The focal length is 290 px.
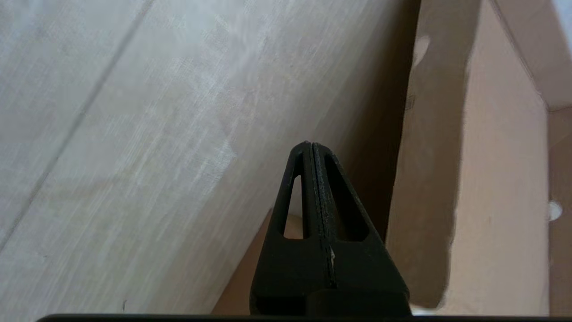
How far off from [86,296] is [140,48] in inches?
7.36

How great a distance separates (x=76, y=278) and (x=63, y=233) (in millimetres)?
37

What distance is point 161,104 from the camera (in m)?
0.218

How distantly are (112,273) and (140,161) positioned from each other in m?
0.088

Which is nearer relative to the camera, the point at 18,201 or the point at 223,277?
the point at 18,201

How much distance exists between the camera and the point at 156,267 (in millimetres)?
234

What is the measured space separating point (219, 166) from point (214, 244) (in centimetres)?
6.9

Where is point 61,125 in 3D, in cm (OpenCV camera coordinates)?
(-14.8, -2.6, 19.0)

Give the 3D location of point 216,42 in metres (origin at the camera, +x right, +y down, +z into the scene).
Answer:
(-0.056, -0.097, 0.232)

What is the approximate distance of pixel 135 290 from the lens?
231 millimetres

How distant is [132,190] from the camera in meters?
0.213

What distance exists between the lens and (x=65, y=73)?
18.9cm

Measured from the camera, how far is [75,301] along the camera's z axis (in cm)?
21.2

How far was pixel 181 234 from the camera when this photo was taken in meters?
0.237

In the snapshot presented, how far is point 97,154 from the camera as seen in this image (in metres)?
0.202

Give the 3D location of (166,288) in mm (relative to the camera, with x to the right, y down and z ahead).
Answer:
(-100, 104, 243)

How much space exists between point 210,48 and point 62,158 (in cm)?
13.1

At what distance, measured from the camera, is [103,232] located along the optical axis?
8.28 inches

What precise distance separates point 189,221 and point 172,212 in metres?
0.017
